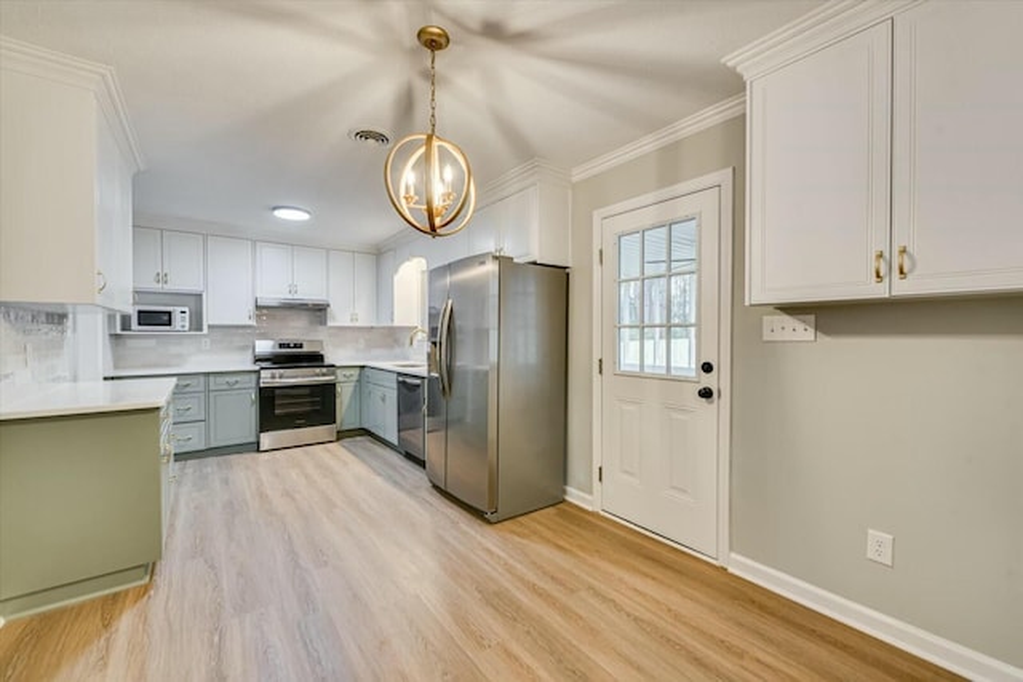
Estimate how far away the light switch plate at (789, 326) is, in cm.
204.3
